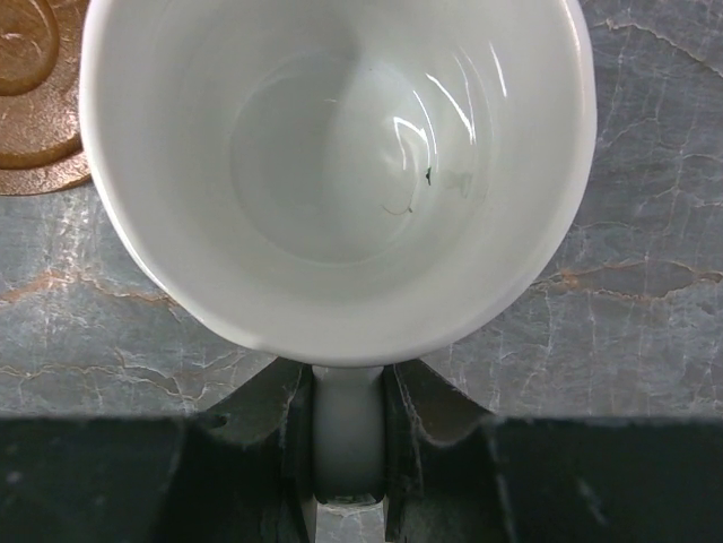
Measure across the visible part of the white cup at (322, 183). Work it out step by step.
Physical span ≈ 8.4 cm
Endpoints: (95, 183), (585, 183)
Span in the image = 585 - 95 = 490 px
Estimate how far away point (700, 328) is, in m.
0.216
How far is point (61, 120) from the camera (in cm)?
17.1
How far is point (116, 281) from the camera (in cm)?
19.2
